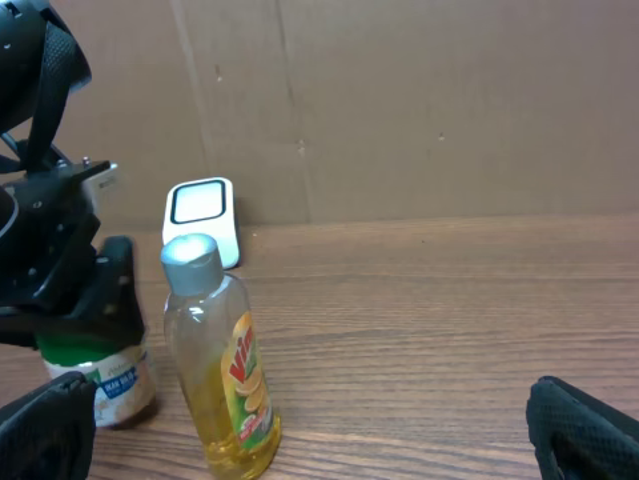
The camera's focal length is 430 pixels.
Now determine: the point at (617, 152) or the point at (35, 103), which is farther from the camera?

point at (617, 152)

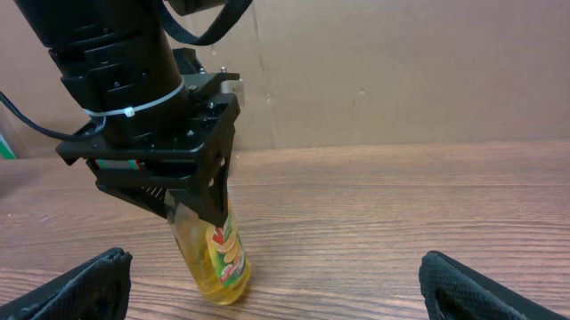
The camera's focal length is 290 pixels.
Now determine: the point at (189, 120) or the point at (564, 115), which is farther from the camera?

point at (564, 115)

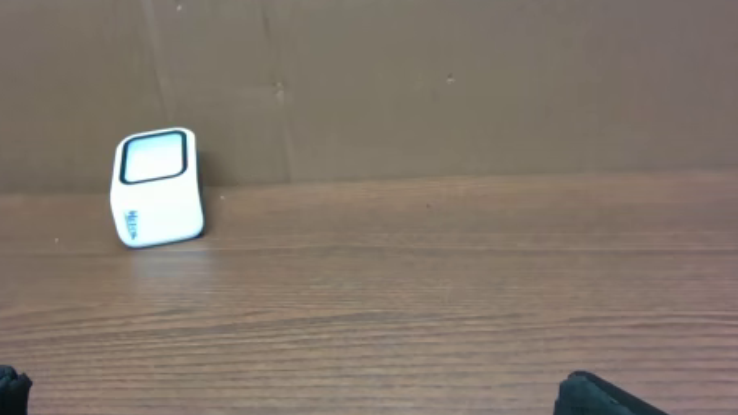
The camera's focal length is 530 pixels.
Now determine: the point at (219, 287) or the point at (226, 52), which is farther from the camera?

point at (226, 52)

